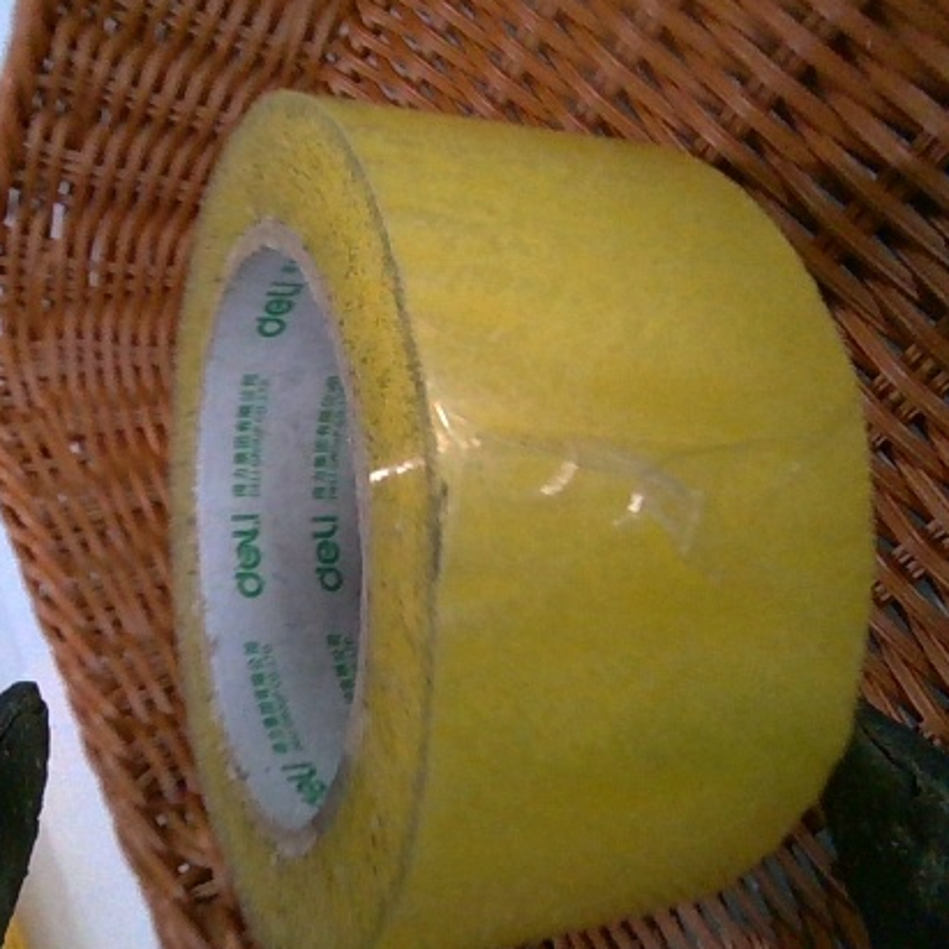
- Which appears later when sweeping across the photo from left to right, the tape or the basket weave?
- The tape.
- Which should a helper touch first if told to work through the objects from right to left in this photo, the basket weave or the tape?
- The tape.
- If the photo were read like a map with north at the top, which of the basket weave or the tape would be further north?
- The basket weave.
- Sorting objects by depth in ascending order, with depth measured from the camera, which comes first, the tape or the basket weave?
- The tape.
